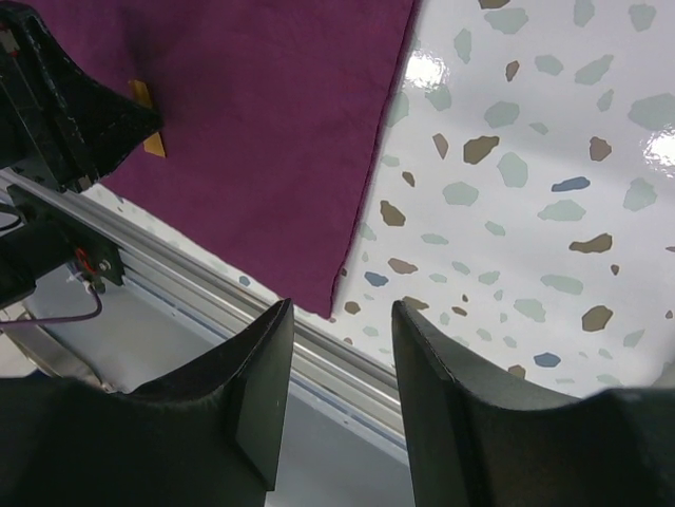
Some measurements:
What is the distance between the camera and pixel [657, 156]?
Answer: Approximately 17.0 cm
